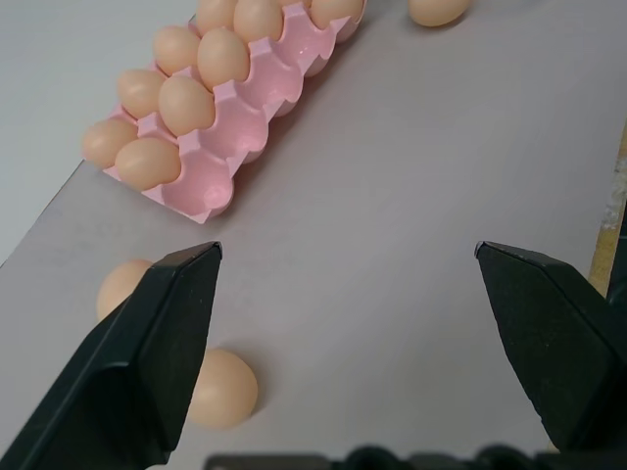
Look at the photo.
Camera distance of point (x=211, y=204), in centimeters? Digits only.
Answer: 25.9
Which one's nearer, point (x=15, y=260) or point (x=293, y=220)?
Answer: point (x=293, y=220)
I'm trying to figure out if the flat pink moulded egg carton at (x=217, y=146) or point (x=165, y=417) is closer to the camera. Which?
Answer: point (x=165, y=417)
